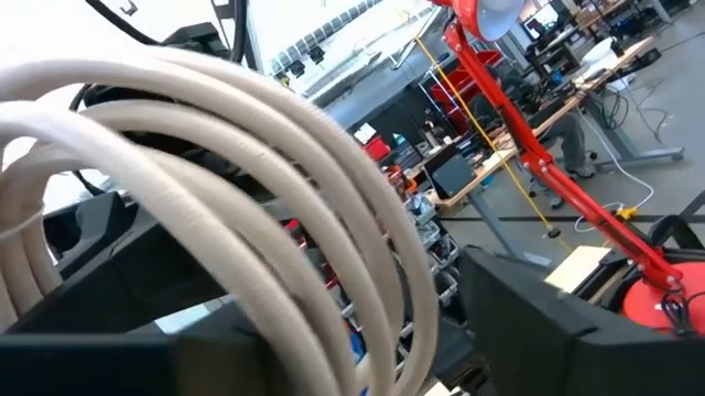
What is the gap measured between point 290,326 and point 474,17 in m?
0.455

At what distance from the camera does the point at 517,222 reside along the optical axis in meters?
3.156

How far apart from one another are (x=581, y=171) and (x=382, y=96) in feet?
8.275

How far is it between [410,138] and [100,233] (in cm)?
470.3

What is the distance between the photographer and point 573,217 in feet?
8.702

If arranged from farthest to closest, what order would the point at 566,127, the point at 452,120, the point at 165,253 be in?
the point at 452,120
the point at 566,127
the point at 165,253

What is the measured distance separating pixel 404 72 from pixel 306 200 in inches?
195.42

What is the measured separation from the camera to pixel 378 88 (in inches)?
184.93

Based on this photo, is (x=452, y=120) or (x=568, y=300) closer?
(x=568, y=300)

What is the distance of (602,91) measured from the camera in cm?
244.6

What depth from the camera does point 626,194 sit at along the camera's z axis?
8.193 ft

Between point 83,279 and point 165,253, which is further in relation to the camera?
point 165,253

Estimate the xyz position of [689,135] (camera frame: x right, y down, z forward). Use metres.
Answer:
(2.427, -0.470, 2.558)

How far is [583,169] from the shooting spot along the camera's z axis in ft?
10.189

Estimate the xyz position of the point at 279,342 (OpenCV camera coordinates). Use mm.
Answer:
(-13, 25, 61)

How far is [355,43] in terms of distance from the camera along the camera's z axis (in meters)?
4.623

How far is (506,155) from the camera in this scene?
229.9 cm
